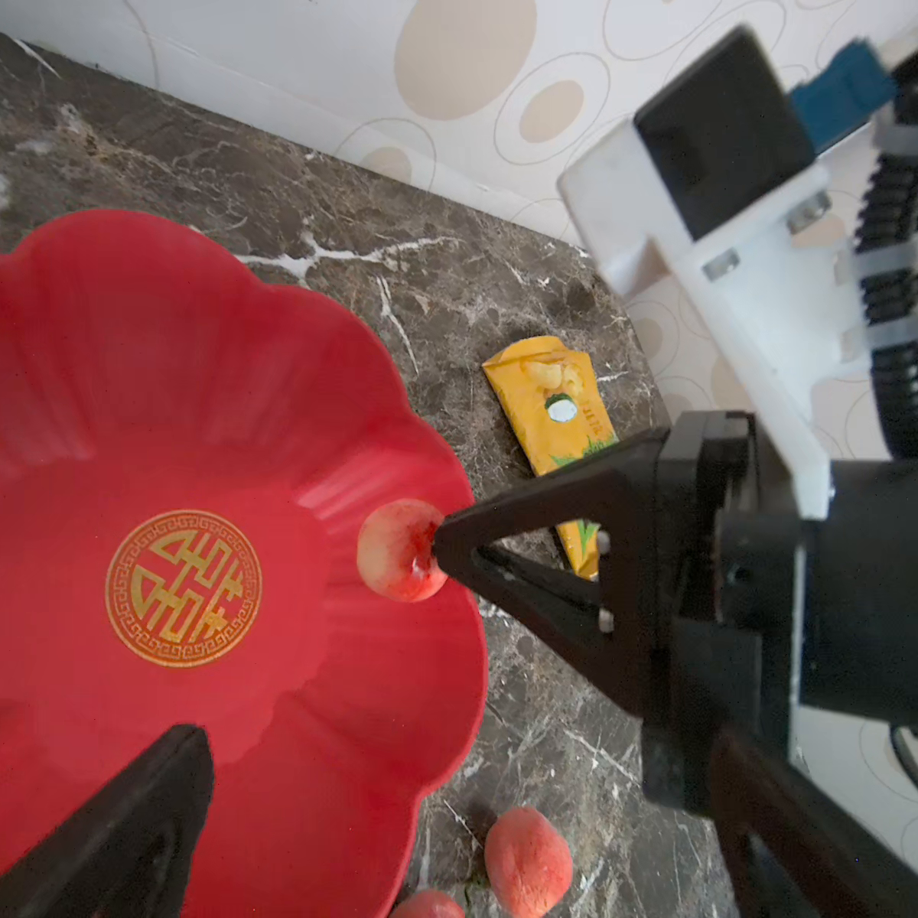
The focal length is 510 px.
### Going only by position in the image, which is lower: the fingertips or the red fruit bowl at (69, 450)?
The fingertips.

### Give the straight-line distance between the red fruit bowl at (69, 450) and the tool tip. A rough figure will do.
19 centimetres.

